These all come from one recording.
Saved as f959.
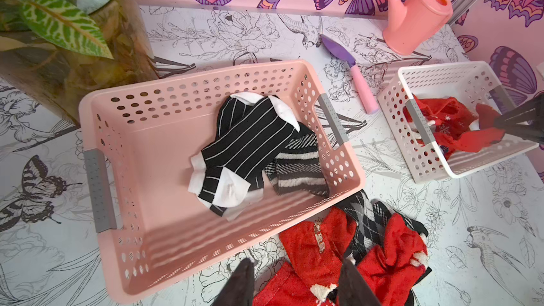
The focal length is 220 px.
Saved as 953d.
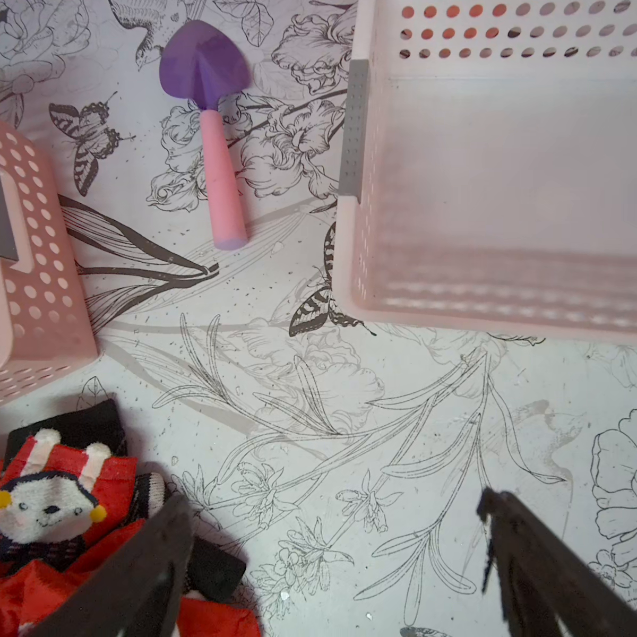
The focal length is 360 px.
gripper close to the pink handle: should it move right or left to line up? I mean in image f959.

Right

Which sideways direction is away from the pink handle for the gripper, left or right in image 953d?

Right

